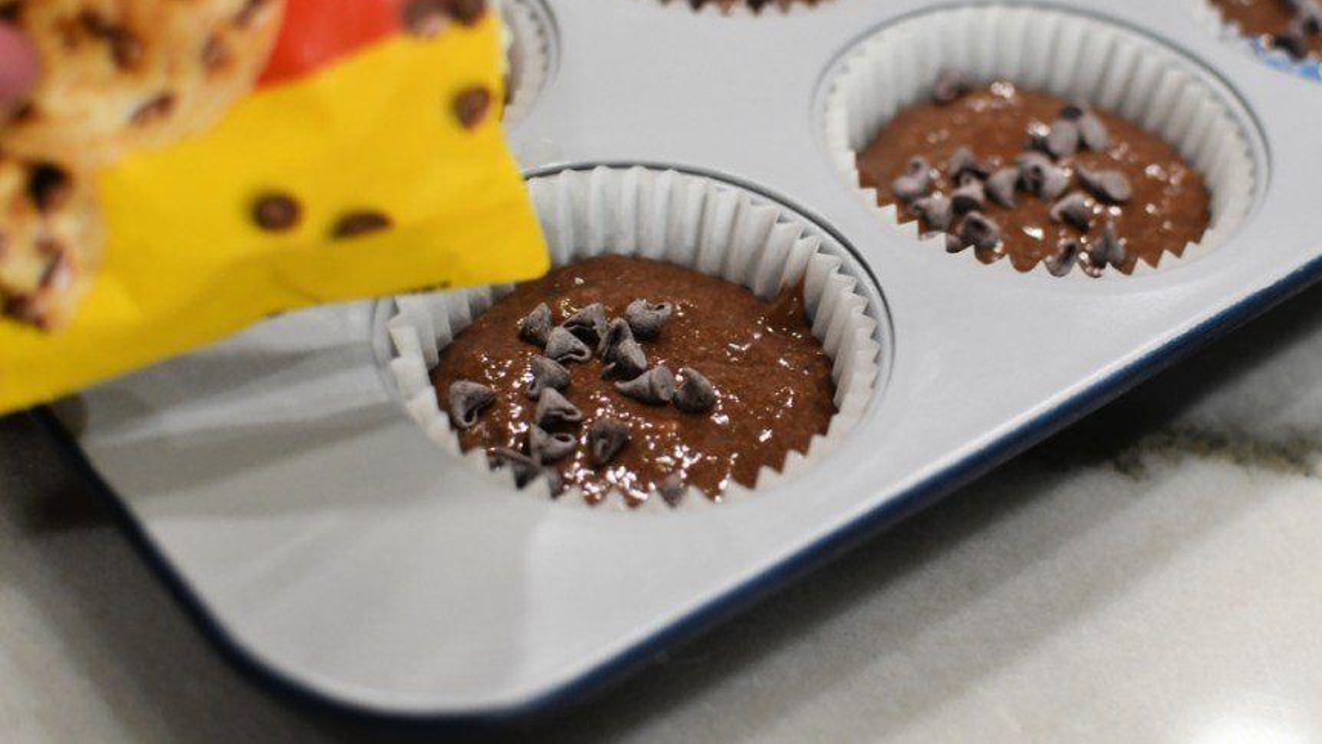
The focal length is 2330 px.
> Give an estimate of the overall length of the white paper cupcake liner near (670, 238).
69 mm
> I need the length of the chocolate muffin batter near (657, 433).
57 mm
> Quick one: depth of the white paper cupcake liner near (670, 238)?
349 mm
